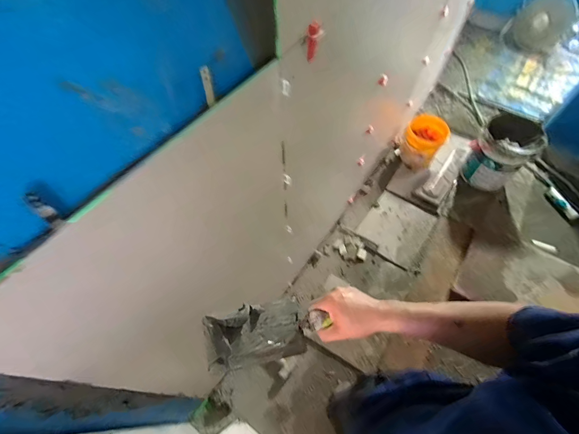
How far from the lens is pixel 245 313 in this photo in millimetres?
493

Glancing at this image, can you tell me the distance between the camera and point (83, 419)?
2.065ft

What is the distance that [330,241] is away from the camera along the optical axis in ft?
5.505

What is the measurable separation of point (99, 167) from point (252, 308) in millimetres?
305

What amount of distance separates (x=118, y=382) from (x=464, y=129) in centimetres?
242.1

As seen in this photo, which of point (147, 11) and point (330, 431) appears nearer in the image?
point (147, 11)

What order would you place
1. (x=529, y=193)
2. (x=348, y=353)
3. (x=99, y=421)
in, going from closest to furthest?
1. (x=99, y=421)
2. (x=348, y=353)
3. (x=529, y=193)

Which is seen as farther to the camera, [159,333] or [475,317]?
[159,333]

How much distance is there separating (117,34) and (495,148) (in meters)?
1.825

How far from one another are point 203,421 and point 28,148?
128.9 cm

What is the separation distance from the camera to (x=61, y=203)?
0.357m

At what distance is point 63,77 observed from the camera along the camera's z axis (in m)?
0.300

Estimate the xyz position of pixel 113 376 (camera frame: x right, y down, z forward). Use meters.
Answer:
(-0.348, 0.318, 0.604)

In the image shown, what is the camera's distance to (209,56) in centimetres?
43.2

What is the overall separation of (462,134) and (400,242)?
1098 mm

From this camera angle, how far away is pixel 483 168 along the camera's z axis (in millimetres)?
1788

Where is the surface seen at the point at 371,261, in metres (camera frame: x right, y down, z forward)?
(0.440, 0.240, 1.629)

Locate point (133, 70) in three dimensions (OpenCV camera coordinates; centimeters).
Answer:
(-18.2, -17.1, 35.6)

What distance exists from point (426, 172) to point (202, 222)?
1.564 metres

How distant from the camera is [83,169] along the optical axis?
369 millimetres

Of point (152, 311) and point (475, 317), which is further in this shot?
point (152, 311)

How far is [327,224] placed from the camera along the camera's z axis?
1801mm

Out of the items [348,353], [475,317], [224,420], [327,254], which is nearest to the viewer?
[475,317]
